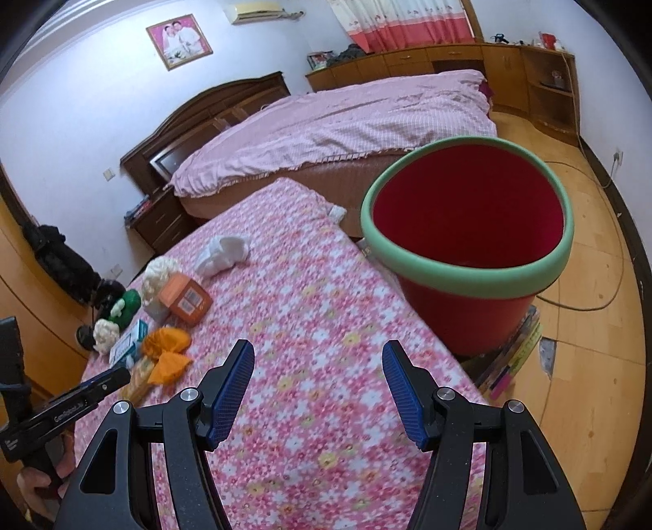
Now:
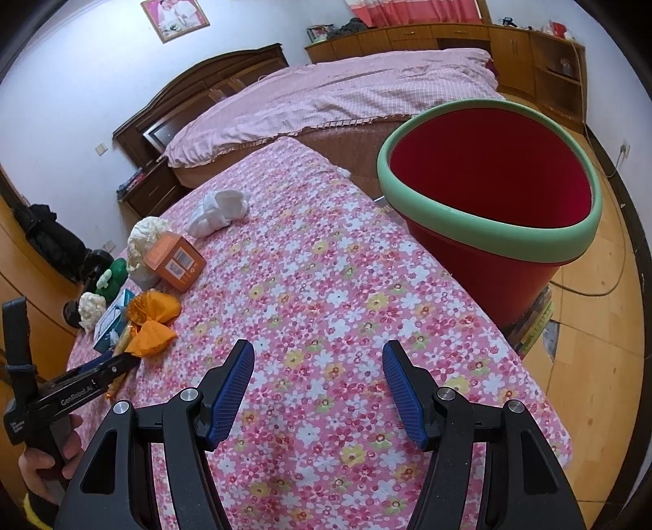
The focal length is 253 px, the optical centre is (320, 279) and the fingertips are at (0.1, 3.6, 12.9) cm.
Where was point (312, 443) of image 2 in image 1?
[297, 451]
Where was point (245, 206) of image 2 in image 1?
[246, 250]
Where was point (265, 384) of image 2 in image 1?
[262, 404]
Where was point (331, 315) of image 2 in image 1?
[315, 350]
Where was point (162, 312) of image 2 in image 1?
[175, 344]
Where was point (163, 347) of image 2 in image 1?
[180, 374]
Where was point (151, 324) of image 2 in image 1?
[168, 355]
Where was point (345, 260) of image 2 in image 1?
[328, 304]
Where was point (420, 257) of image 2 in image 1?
[390, 301]
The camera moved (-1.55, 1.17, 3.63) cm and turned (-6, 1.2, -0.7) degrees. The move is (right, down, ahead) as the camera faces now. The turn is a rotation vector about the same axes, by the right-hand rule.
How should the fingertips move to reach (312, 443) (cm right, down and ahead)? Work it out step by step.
Same point in image 1: (297, 451)
Lens distortion: too large to triangulate
Estimated depth: about 11.2 cm
Right of the camera: about -0.4 cm
Down from the camera: about 8.6 cm
Offset = (right, down, depth) - fingertips = (-0.4, 8.6, 11.2) - (0.1, 3.6, 12.9) = (-0.5, 5.0, -1.7) cm
Between the fingers? no
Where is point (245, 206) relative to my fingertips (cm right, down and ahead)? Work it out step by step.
Same point in image 1: (246, 250)
Lens distortion: too large to triangulate
Estimated depth: about 25.4 cm
Right of the camera: about -8.0 cm
Down from the camera: about -7.8 cm
Offset = (right, down, depth) - fingertips = (-8.0, -7.8, 25.4) - (0.1, 3.6, 12.9) = (-8.1, -11.4, 12.5) cm
Between the fingers? no
